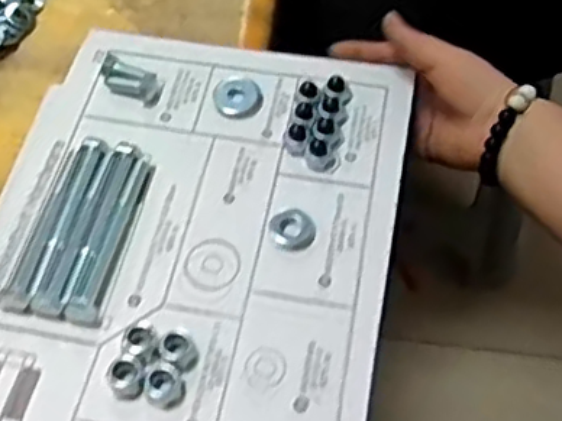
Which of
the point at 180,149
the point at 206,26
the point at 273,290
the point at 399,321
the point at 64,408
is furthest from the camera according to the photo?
the point at 399,321

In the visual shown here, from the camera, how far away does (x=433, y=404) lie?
1118 millimetres

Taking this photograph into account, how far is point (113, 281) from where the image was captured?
1.481 feet

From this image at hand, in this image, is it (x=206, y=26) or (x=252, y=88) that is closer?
(x=252, y=88)

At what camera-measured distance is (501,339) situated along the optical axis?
4.152 feet

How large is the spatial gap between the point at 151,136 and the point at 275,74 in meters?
0.094

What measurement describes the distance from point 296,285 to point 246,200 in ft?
0.205

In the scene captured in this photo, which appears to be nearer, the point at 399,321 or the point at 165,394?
the point at 165,394

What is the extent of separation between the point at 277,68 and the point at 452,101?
0.385 feet

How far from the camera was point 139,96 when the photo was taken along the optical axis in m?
0.525

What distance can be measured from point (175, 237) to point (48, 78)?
0.160 m

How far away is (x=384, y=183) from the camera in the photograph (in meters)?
0.497

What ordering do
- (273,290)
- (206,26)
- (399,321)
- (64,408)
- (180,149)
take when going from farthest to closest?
(399,321) > (206,26) > (180,149) > (273,290) > (64,408)

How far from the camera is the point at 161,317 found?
1.450ft

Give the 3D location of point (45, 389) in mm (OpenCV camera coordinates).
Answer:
(-118, 89, 418)

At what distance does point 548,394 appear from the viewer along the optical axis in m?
1.162

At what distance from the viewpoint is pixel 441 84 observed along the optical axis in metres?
0.508

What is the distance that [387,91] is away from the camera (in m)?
0.531

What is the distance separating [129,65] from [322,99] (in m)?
0.130

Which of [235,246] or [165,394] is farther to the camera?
[235,246]

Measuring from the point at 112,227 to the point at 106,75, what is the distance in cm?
11.8

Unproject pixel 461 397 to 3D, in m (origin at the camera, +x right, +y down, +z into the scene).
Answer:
(0.240, 0.247, 1.127)

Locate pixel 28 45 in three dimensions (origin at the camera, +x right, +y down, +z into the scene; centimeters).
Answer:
(-17.7, -11.6, 56.6)
